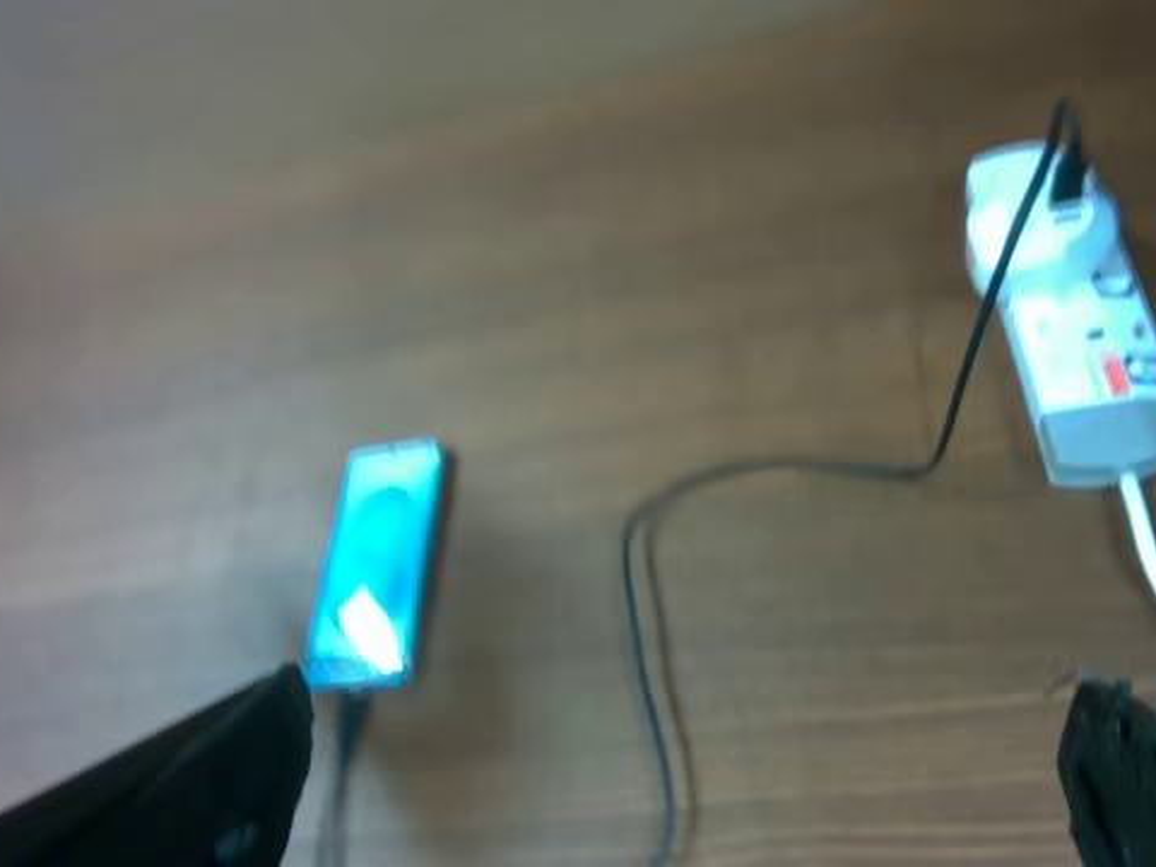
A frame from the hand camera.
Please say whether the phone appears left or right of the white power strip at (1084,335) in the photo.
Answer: left
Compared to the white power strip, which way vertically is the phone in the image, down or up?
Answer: down
